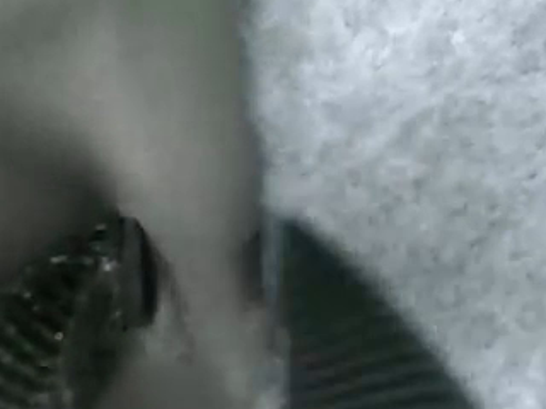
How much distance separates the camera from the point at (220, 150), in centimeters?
approx. 11.7cm

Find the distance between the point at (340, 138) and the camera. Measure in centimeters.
approx. 11.8cm

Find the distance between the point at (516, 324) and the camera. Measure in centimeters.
approx. 13.3cm

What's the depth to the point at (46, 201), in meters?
approx. 0.123m

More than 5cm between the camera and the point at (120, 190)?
yep

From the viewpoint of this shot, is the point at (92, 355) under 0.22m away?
yep

